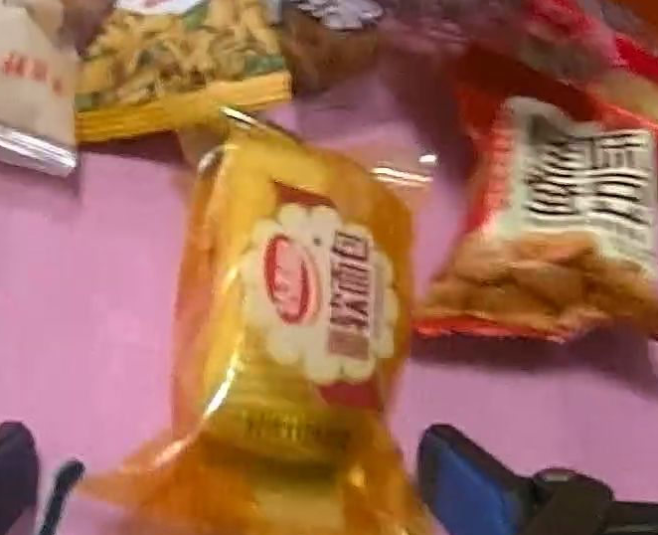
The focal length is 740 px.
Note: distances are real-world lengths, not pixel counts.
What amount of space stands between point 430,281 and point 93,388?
0.089m

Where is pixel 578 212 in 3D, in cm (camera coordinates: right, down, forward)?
(6.9, -1.5, 19.4)

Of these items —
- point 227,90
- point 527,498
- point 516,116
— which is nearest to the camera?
point 527,498

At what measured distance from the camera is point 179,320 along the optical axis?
0.163 meters

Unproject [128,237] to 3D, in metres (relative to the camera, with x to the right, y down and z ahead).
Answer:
(-0.053, -0.008, 0.192)

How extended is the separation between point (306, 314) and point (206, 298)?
2.1 centimetres

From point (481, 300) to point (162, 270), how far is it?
0.083m

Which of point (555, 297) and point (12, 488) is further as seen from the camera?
point (555, 297)

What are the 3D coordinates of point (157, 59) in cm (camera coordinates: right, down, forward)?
(-4.7, -5.8, 19.6)

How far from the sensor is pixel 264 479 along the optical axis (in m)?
0.140

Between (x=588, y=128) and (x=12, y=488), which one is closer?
(x=12, y=488)

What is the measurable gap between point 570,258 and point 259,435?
0.096 meters

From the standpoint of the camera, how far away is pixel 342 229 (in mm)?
156

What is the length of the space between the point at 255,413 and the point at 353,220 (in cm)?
4.8

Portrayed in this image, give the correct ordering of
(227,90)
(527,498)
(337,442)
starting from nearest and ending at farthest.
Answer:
(527,498)
(337,442)
(227,90)

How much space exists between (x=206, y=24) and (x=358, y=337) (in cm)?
10.4

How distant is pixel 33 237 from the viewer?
0.602ft

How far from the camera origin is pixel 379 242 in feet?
0.525

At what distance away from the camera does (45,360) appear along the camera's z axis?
6.52 inches

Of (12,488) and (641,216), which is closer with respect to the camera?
(12,488)

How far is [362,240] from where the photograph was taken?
15.7cm

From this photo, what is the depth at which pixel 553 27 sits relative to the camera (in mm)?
181

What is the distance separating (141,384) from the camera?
0.170 metres
